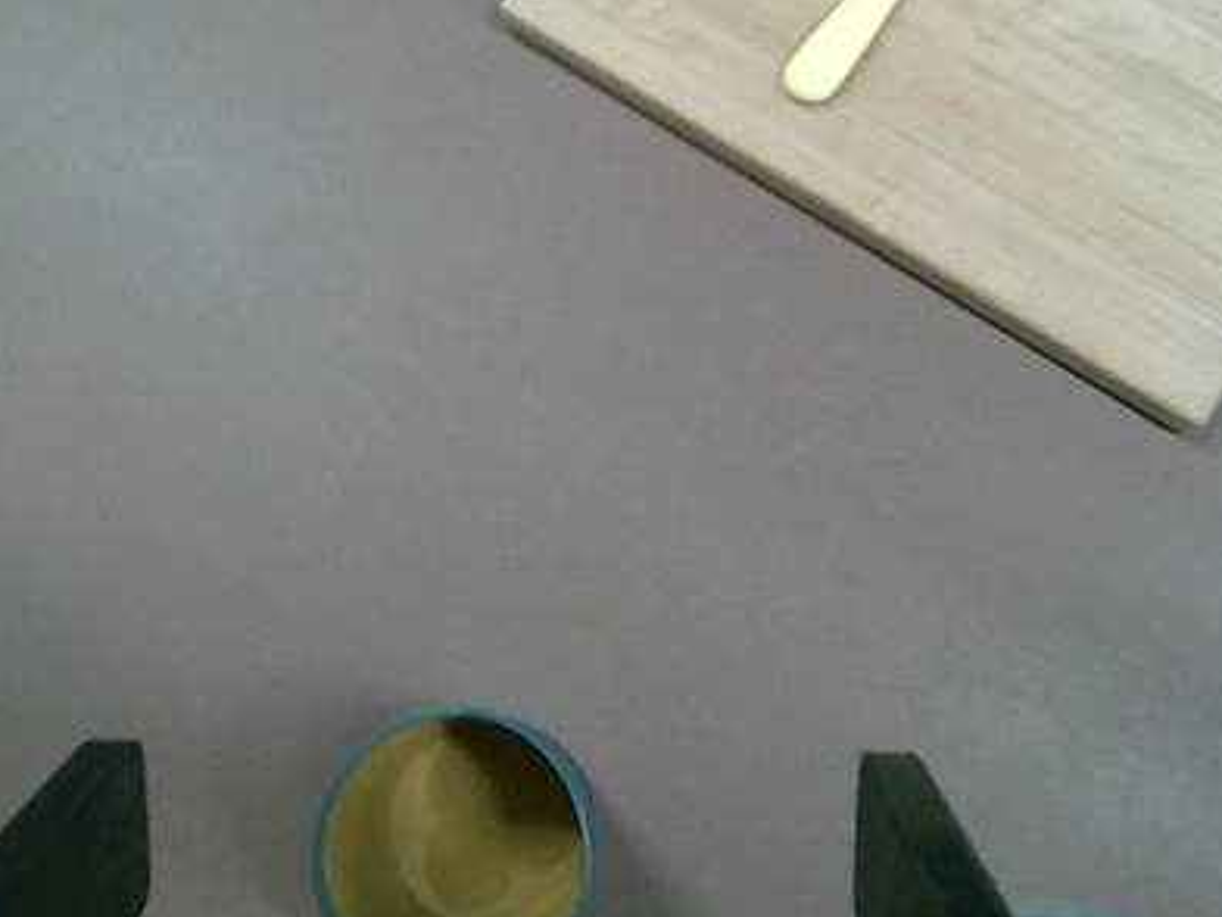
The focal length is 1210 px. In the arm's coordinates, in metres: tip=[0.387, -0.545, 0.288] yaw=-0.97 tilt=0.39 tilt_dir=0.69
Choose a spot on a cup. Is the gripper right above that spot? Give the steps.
Cup: at (459, 881)
Going straight down, the gripper lands at: (589, 763)
Error right in the picture ≈ -0.045 m
Error up in the picture ≈ -0.038 m
Picture right, in the arm's axes = (cos(yaw), sin(yaw)) = (cos(-0.97), sin(-0.97)) = (0.565, -0.825)
Picture up, in the arm's axes = (-sin(yaw), cos(yaw)) = (0.825, 0.565)
Move = error right · picture right + error up · picture up = -0.045 · (0.565, -0.825) + (-0.038) · (0.825, 0.565) = (-0.057, 0.016) m
New position = tip + move = (0.387, -0.545) + (-0.057, 0.016) = (0.330, -0.529) m
Distance to move = √((-0.057)² + 0.016²) = 0.059 m
Lined up (within 0.02 m)? 0.059 ≥ 0.02, so no
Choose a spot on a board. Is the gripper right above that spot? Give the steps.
Board: at (989, 17)
Going straight down, the gripper lands at: (589, 763)
Error right in the picture ≈ 0.174 m
Error up in the picture ≈ 0.293 m
Picture right, in the arm's axes = (cos(yaw), sin(yaw)) = (cos(-0.97), sin(-0.97)) = (0.565, -0.825)
Picture up, in the arm's axes = (-sin(yaw), cos(yaw)) = (0.825, 0.565)
Move = error right · picture right + error up · picture up = 0.174 · (0.565, -0.825) + 0.293 · (0.825, 0.565) = (0.340, 0.022) m
New position = tip + move = (0.387, -0.545) + (0.340, 0.022) = (0.727, -0.523) m
Distance to move = √(0.340² + 0.022²) = 0.341 m
Lined up (within 0.02 m)? 0.341 ≥ 0.02, so no
